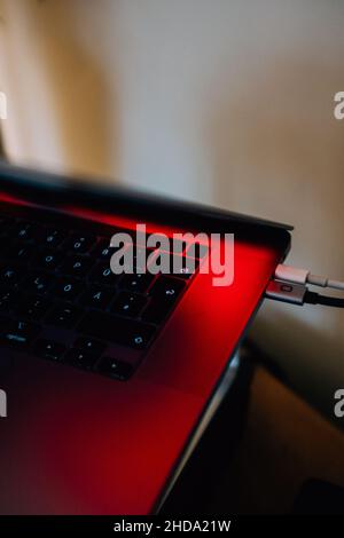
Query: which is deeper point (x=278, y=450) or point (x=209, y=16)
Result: point (x=278, y=450)
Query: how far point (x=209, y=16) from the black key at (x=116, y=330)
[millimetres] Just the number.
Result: 210
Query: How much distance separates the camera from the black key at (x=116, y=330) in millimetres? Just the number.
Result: 481
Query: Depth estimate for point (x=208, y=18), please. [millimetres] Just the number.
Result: 552
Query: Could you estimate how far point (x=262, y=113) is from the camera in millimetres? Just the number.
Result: 564
